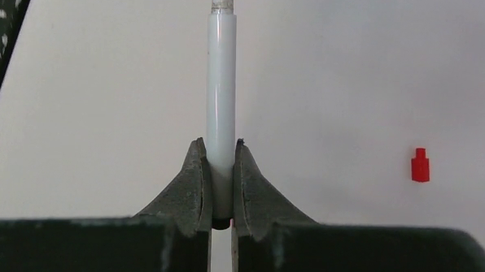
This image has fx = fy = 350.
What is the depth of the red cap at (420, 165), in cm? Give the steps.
Real size ≈ 3.4 cm
Opposite edges: (419, 148), (421, 182)
Size in pixels = √((421 - 419)² + (182 - 148)²) = 34 px
Distance from the camera = focal length · real size / size in pixels = 350 · 3.4 / 34 = 35.0 cm
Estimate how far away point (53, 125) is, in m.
0.25
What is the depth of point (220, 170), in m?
0.11
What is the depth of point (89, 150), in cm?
25.7
